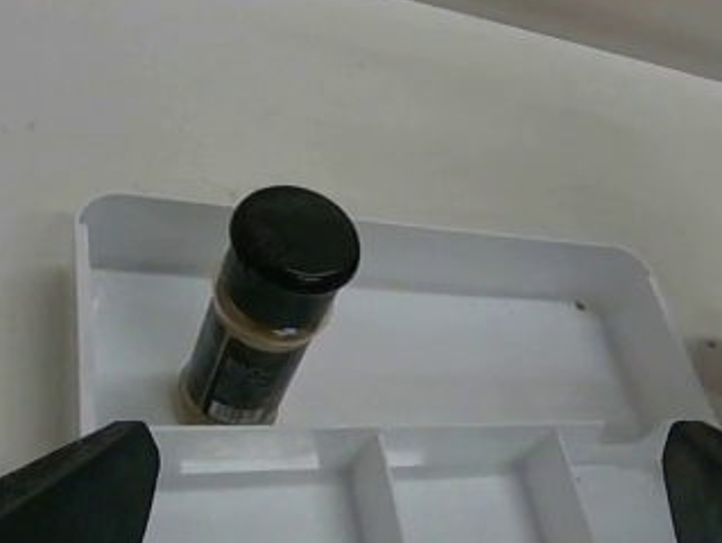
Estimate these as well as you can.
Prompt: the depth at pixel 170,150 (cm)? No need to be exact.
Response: Estimated at 43 cm.

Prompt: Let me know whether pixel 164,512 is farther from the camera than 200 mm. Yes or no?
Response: yes

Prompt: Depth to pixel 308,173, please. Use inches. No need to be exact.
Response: Pixel 308,173 sits about 18 in away.

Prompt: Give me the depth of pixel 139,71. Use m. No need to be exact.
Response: Somewhere near 0.46 m.

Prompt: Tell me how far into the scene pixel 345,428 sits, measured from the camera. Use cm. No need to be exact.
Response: Looks like 32 cm.

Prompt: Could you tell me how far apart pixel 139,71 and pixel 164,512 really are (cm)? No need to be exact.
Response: About 24 cm.

